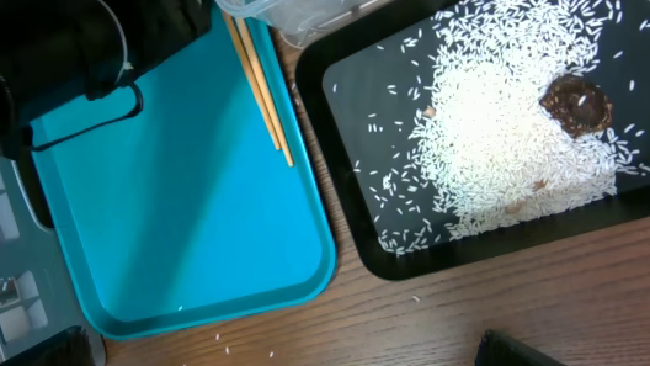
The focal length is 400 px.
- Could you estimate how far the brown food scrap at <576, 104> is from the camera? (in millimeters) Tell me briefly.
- Measured from the camera, the brown food scrap at <576, 104> is 256 mm away.
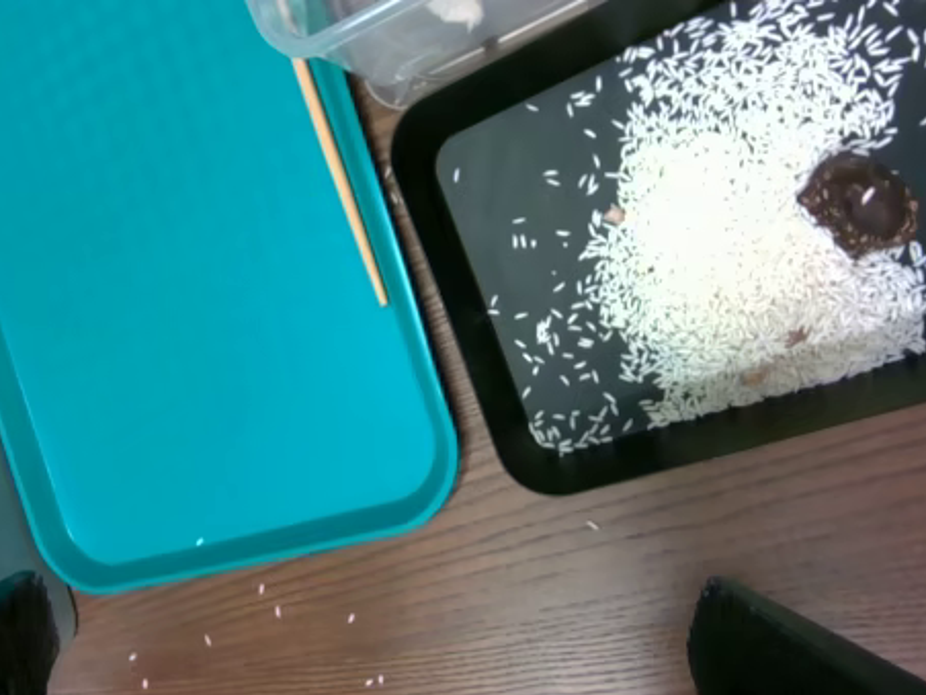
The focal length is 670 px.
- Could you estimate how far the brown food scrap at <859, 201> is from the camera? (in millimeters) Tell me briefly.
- Measured from the camera, the brown food scrap at <859, 201> is 255 mm away.
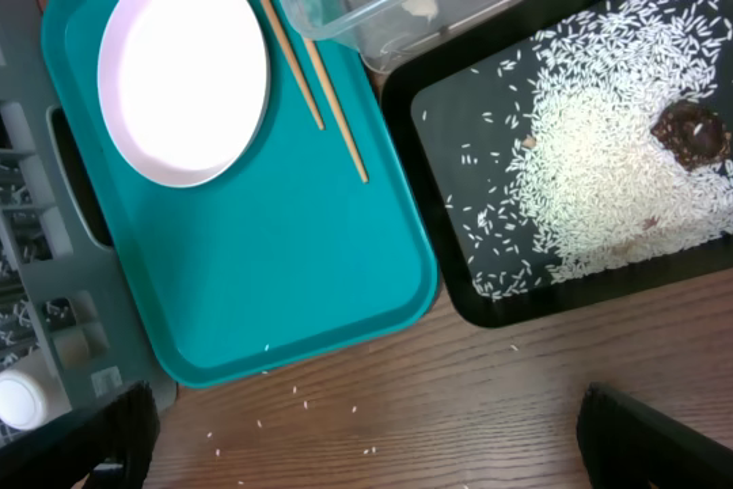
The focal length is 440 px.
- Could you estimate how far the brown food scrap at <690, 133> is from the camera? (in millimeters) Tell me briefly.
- Measured from the camera, the brown food scrap at <690, 133> is 267 mm away.
